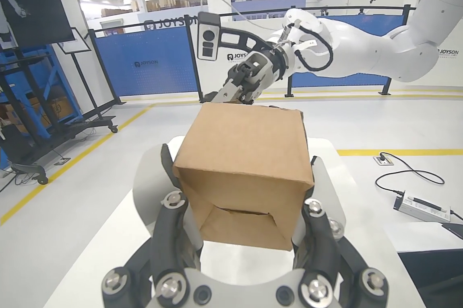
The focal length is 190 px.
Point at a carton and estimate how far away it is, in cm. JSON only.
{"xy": [245, 153], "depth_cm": 11.1}
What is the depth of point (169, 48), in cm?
274.7
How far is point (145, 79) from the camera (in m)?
3.036
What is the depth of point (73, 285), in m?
0.301
